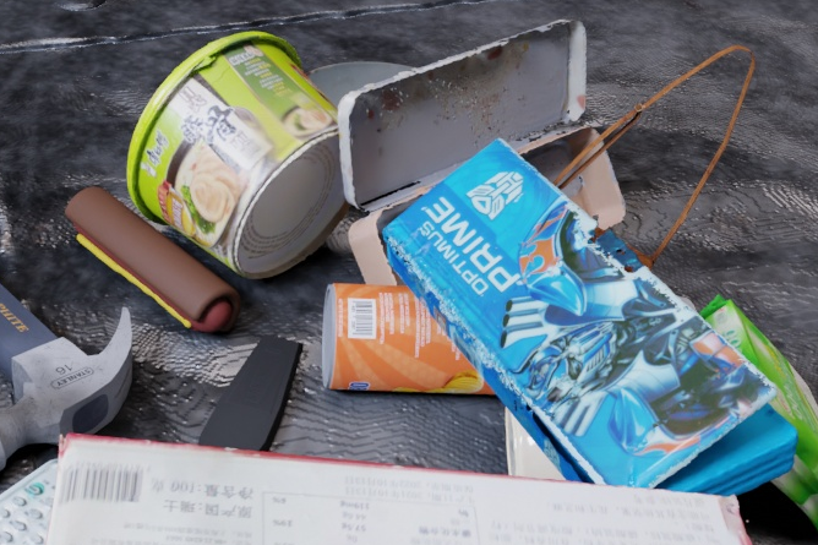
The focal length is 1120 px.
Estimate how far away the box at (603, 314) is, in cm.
56.2
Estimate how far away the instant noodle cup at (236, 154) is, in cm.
72.9
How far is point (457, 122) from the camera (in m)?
0.705
